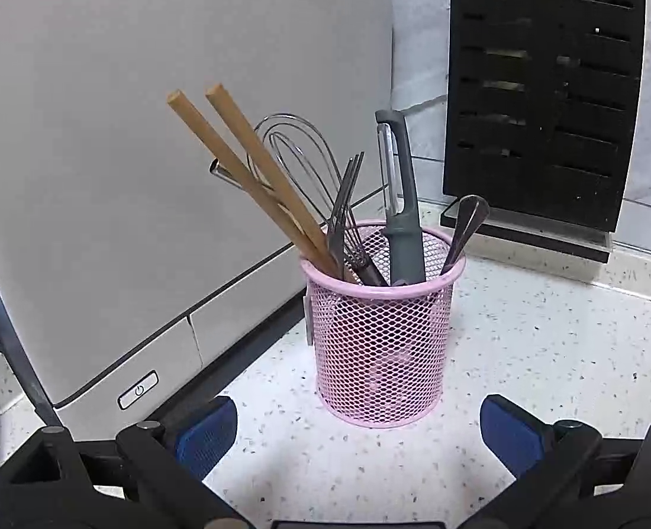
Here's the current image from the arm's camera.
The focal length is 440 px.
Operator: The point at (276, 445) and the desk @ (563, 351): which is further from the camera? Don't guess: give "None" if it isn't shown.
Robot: the desk @ (563, 351)
